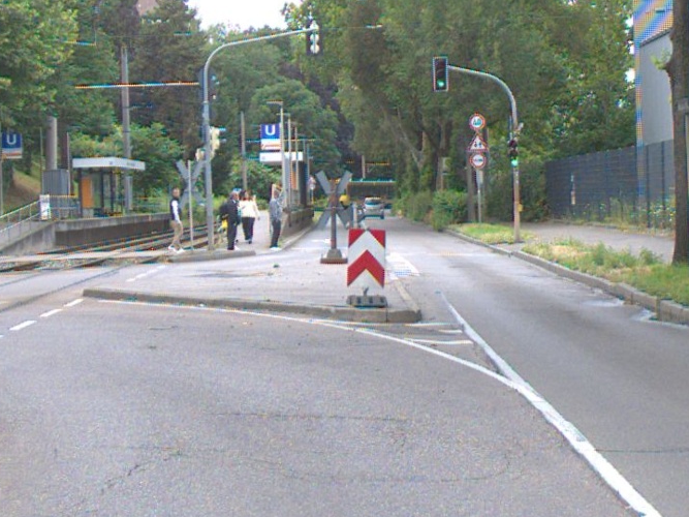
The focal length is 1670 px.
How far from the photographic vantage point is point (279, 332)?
62.9 ft

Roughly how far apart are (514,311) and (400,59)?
2074 inches

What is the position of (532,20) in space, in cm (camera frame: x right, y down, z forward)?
(815, -984, 7192)

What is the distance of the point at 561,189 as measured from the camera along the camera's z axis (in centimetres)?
7077

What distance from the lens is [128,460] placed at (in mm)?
9764

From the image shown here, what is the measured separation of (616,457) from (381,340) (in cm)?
823

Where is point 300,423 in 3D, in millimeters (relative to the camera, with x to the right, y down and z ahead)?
(-301, 1065, 11432)

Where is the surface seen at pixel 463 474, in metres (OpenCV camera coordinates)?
(0.68, 1.16, 9.50)

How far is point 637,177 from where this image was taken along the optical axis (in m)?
52.5

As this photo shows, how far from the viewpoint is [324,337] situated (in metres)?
18.5

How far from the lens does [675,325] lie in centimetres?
2122

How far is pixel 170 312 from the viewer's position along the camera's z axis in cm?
2244

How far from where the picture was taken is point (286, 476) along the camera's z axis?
9192 millimetres

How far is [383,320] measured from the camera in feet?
70.3

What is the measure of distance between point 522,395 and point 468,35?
54.6m
